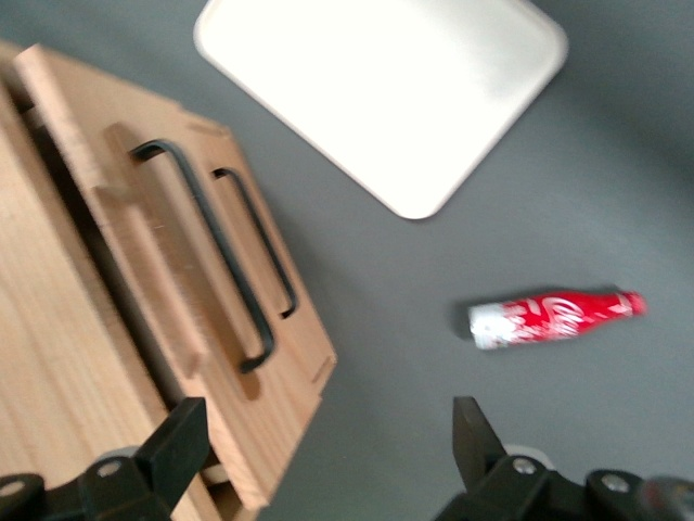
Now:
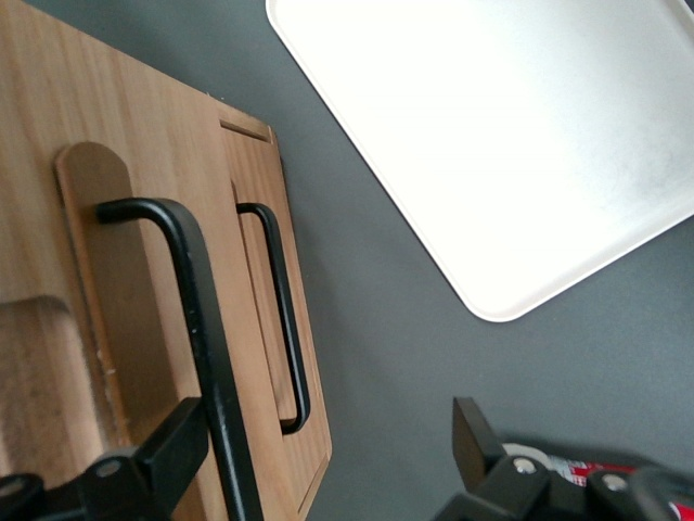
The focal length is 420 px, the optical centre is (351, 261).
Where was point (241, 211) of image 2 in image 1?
[218, 176]
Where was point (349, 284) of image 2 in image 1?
[312, 225]
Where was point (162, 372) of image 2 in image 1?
[188, 243]
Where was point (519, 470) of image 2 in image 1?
on the gripper
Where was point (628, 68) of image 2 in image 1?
[452, 15]
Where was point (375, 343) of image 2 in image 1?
[343, 263]
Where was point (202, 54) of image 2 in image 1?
[160, 92]
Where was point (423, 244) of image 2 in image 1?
[354, 179]
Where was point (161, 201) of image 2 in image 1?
[164, 146]
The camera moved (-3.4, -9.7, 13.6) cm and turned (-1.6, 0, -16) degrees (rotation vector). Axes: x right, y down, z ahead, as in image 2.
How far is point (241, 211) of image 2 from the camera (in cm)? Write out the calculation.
Same point in image 1: (218, 176)
Lens distortion: small
Corrected for the turn = (218, 176) rotated by (1.6, 0, 16) degrees = (247, 130)
Disparity in y = 130 - 211 = -81 px
Pixels from centre = 130 - 261 = -131 px
Depth = (focal length * move down - pixels from centre * move ahead) / disparity = (420 * (-9.7) - (-131) * 13.6) / (-81) = (-4074 - (-1781.6)) / (-81) = -2292.4 / (-81) = 28.3 cm
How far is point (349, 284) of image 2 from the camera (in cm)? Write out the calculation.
Same point in image 1: (312, 225)
Lens distortion: small
Corrected for the turn = (312, 225) rotated by (1.6, 0, 16) degrees = (325, 204)
Disparity in y = 204 - 284 = -80 px
Pixels from centre = 204 - 261 = -57 px
Depth = (focal length * move down - pixels from centre * move ahead) / disparity = (420 * (-9.7) - (-57) * 13.6) / (-80) = (-4074 - (-775.2)) / (-80) = -3298.8 / (-80) = 41.2 cm
